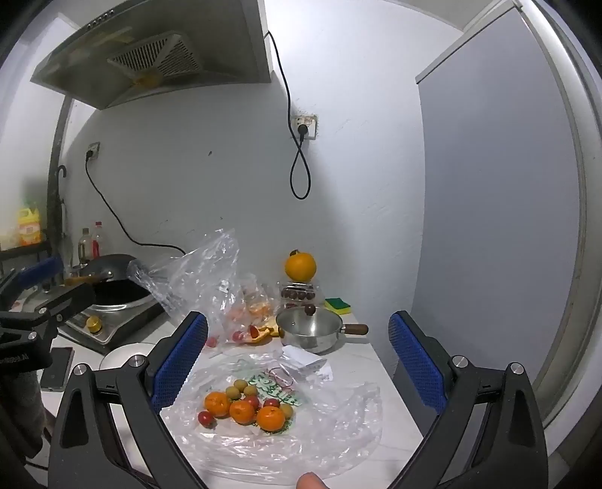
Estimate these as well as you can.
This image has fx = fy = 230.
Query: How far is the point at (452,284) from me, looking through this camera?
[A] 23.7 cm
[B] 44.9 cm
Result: [B]
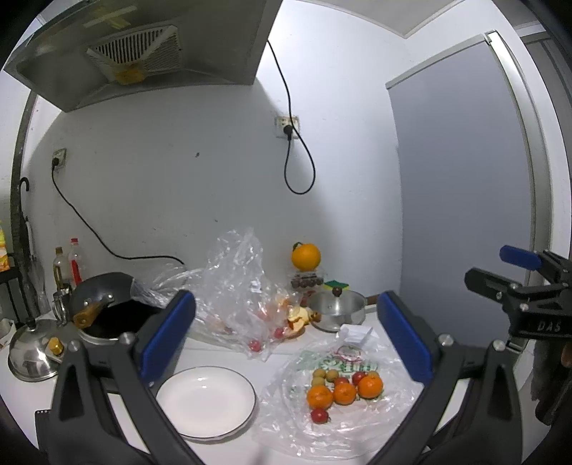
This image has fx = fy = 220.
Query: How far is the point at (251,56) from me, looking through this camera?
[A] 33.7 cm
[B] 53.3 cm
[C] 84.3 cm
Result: [B]
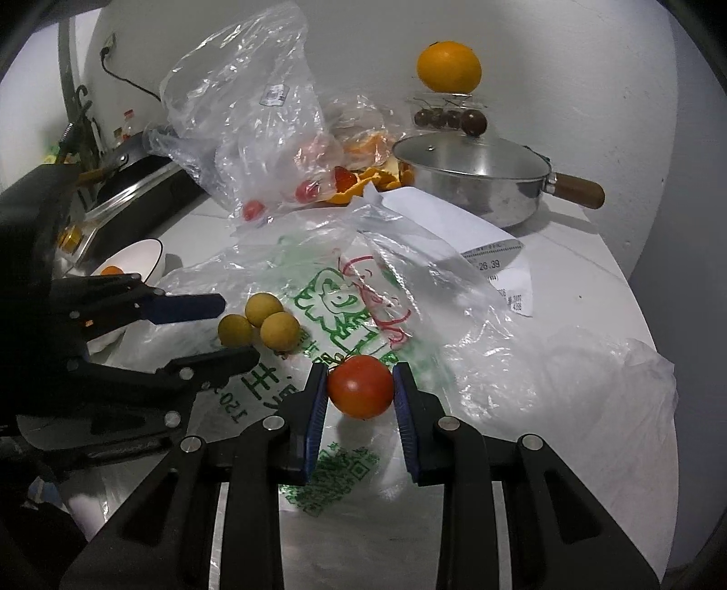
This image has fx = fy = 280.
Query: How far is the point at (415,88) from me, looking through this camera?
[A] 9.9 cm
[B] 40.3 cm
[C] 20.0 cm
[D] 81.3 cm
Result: [B]
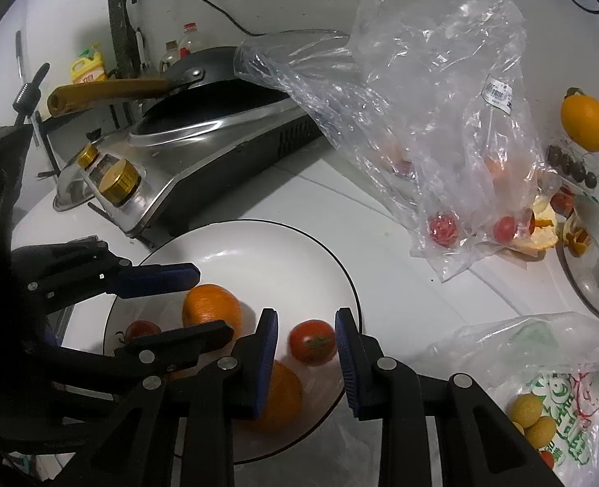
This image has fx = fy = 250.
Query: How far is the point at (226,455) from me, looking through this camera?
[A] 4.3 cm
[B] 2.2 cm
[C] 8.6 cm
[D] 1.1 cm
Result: [A]
